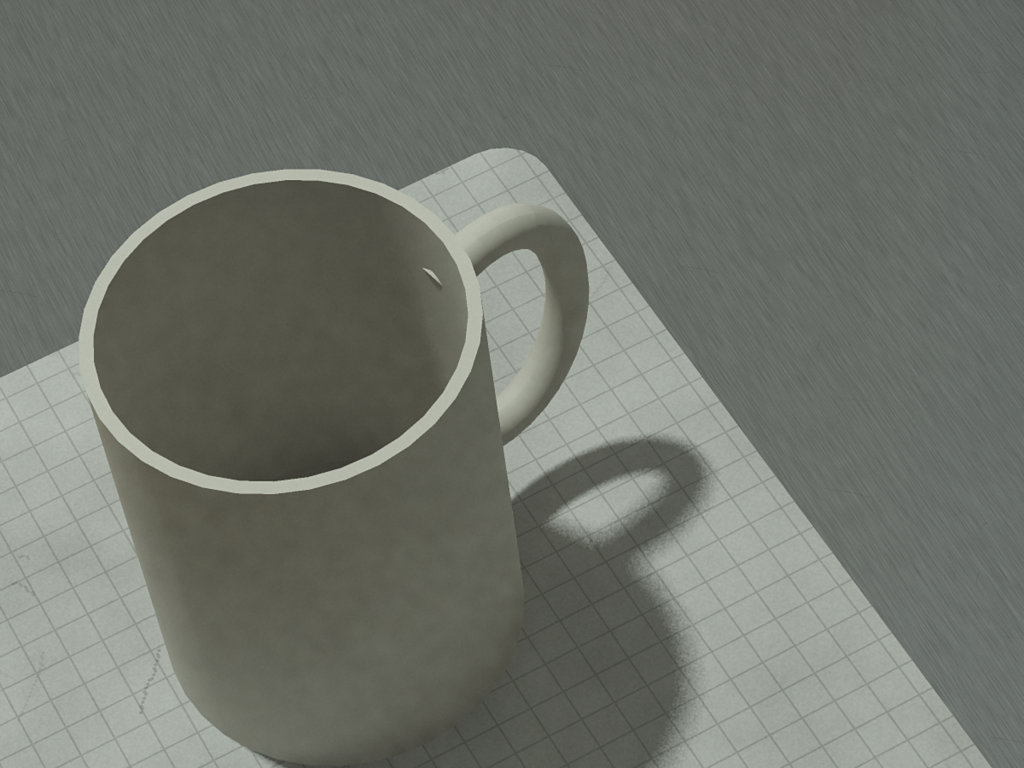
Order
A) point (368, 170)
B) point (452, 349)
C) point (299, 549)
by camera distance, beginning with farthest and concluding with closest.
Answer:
1. point (368, 170)
2. point (452, 349)
3. point (299, 549)

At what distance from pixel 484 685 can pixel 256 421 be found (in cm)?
8.1

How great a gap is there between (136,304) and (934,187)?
136.0 cm

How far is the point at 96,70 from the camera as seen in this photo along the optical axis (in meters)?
2.141

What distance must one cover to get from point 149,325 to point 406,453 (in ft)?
0.270

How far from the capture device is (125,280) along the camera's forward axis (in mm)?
707

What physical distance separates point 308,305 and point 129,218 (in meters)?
1.336

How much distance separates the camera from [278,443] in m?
0.785

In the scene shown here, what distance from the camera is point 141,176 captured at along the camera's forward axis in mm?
2086

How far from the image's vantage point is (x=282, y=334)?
755 millimetres

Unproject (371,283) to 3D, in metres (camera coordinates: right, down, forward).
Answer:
(-0.031, -0.022, 0.737)

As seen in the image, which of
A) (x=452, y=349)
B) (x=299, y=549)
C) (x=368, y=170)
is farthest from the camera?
(x=368, y=170)

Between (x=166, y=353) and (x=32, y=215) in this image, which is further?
(x=32, y=215)

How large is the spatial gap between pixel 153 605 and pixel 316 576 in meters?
0.071

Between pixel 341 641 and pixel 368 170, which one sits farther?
pixel 368 170

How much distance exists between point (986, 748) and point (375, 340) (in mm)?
1104

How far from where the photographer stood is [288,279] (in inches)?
29.11

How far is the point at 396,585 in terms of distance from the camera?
0.702 meters

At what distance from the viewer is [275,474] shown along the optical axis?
0.794 meters

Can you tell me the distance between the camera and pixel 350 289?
741 mm

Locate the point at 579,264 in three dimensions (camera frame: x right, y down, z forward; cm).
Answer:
(1.5, -2.6, 74.5)

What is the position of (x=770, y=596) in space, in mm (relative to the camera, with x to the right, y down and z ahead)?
(59, 48, 769)

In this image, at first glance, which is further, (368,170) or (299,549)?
(368,170)
